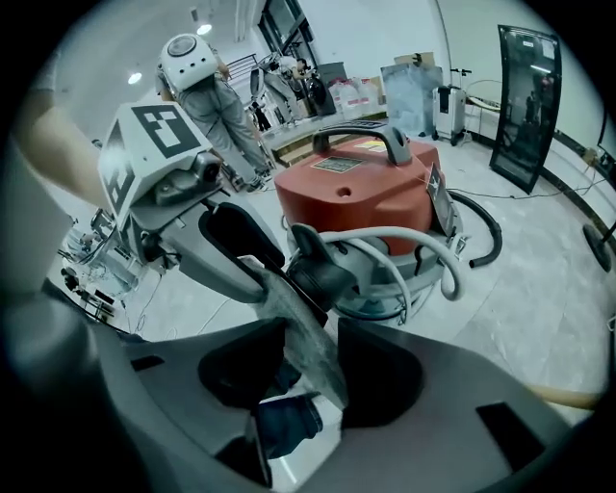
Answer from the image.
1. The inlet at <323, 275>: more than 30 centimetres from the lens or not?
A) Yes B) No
B)
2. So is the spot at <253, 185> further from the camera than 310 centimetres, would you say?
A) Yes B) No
B)
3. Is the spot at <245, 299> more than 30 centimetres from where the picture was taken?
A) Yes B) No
B)
